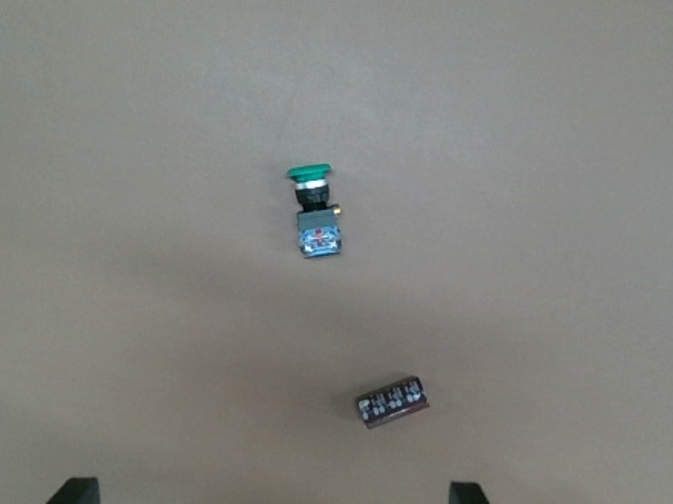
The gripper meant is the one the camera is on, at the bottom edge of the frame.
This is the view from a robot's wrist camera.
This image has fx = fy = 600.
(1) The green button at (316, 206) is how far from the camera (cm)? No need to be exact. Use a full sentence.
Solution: The green button at (316, 206) has a depth from the camera of 52 cm.
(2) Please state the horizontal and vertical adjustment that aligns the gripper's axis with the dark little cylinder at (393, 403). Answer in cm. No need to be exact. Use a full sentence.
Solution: Aligning the claw with the dark little cylinder at (393, 403) in the gripper's frame takes 8 cm to the right and 10 cm down.
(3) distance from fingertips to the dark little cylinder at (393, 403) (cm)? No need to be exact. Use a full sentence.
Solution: From the fingertips, the distance to the dark little cylinder at (393, 403) comes to 39 cm.
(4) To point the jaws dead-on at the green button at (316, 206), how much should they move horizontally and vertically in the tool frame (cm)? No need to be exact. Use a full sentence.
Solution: Aligning the claw with the green button at (316, 206) in the gripper frame takes 1 cm to the right and 8 cm up.
